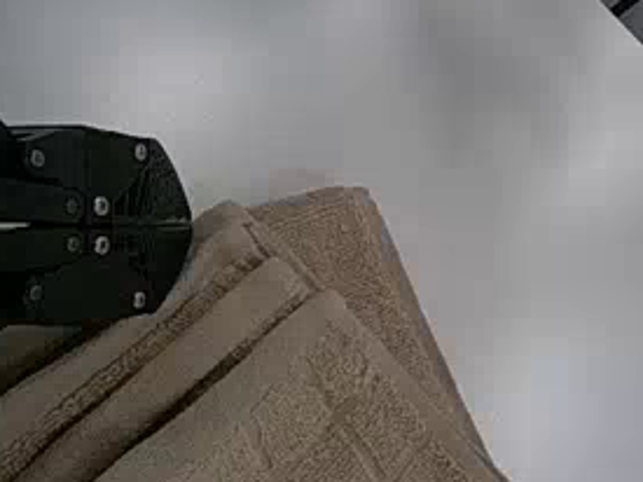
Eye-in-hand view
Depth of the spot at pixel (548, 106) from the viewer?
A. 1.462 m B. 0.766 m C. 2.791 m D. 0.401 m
D
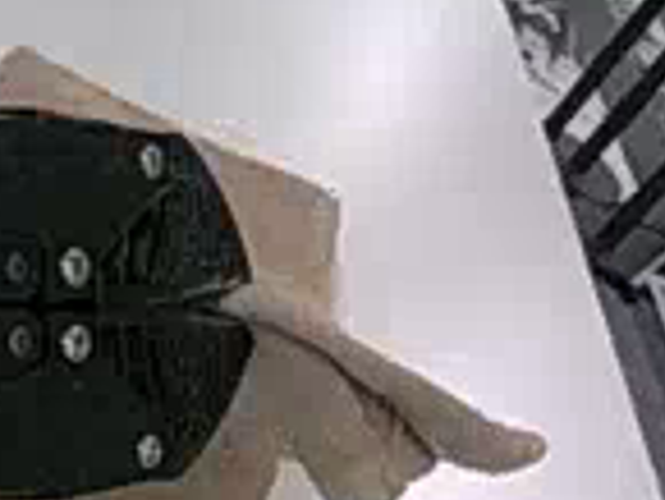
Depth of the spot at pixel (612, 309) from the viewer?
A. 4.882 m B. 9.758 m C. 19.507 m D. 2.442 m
D
